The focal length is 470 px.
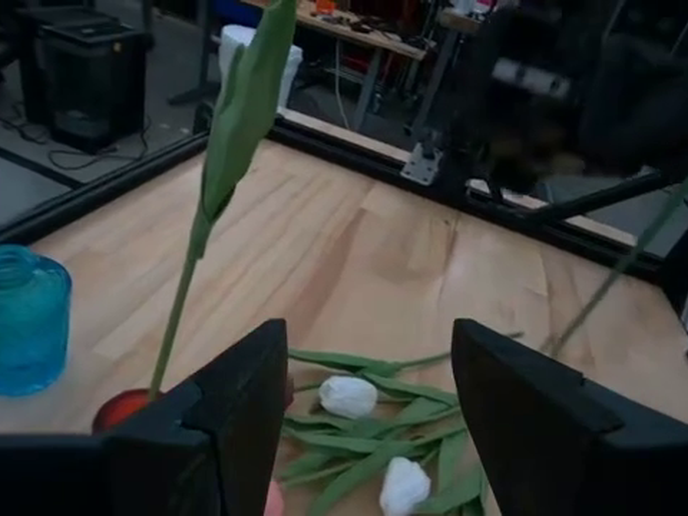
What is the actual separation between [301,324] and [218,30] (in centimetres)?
331.7

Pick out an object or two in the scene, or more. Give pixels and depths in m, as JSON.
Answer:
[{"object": "blue vase", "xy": [9, 318], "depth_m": 0.274}]

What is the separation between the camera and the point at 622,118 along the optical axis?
22.7cm

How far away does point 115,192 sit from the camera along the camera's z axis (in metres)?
0.531

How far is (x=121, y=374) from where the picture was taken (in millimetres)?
349

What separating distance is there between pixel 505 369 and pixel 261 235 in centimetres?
48.9

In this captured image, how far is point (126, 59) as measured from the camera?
221.0 centimetres

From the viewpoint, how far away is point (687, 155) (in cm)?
22.1

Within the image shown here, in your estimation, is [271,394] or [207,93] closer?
[271,394]

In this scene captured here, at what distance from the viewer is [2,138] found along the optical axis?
208.9cm

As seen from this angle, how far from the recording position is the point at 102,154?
2.215 metres

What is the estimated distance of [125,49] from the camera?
2.172 m

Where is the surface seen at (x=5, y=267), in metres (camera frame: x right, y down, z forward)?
(-0.211, 0.006, 0.280)

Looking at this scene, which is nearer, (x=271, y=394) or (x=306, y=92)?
(x=271, y=394)

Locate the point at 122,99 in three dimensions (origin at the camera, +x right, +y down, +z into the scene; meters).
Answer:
(-1.109, -0.793, 2.282)

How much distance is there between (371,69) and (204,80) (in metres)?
1.189

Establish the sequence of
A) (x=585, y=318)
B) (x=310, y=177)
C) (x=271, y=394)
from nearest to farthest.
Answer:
1. (x=271, y=394)
2. (x=585, y=318)
3. (x=310, y=177)

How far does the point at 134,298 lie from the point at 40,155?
2093mm
